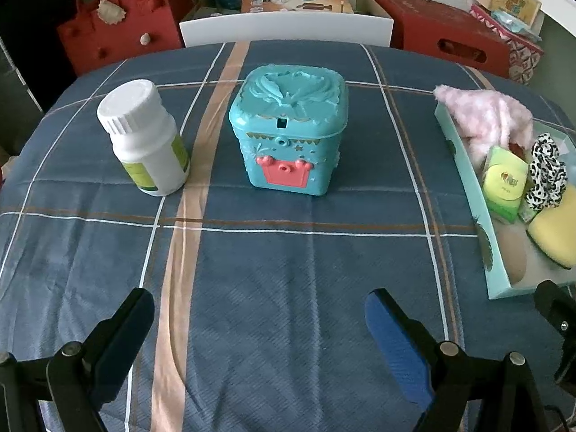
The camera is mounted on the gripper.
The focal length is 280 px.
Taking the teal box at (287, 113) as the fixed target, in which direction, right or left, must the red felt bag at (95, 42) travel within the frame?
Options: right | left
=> right
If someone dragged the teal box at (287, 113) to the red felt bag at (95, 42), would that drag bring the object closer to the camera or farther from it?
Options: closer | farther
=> farther
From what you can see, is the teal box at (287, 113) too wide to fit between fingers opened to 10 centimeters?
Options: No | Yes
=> No
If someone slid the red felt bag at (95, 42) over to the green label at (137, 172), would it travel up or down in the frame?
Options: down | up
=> down
